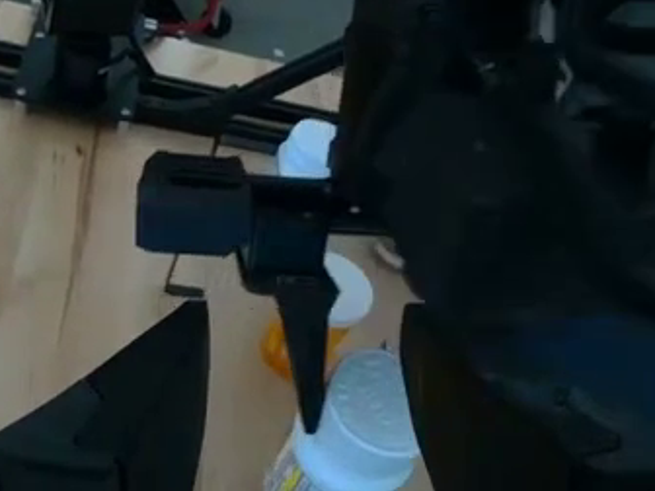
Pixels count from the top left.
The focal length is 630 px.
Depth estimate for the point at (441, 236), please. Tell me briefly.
15.5 cm, roughly.
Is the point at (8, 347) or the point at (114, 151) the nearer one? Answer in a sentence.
The closer one is the point at (8, 347).
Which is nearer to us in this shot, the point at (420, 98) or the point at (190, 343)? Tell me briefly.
Should be the point at (190, 343).
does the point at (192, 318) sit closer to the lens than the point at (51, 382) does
yes
